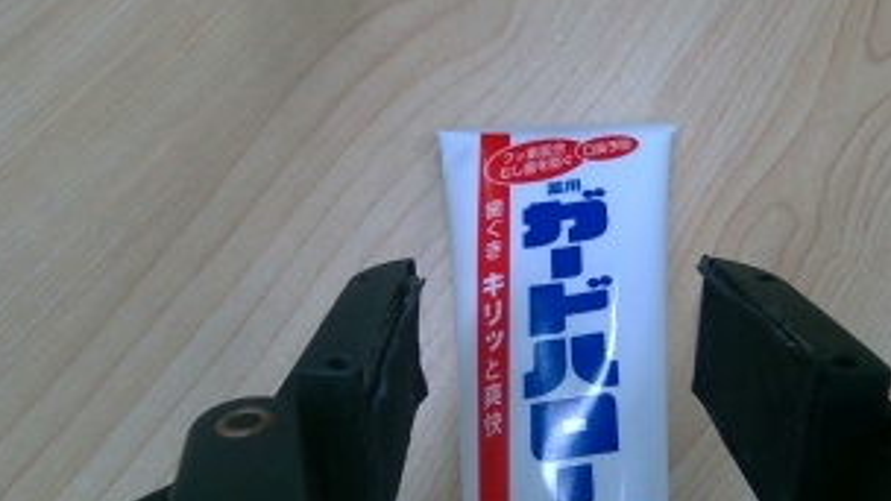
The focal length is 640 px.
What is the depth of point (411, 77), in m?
0.180
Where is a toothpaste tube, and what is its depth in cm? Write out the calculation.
Location: (558, 191)
Edges: (461, 375), (666, 375)
Size in the image = 666 − 461 = 205 px
Real size ≈ 4.4 cm
Distance from the camera = focal length × real size ÷ size in the image = 640 × 4.4 ÷ 205 = 13.7 cm
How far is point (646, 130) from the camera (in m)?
0.163
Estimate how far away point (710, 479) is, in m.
0.153
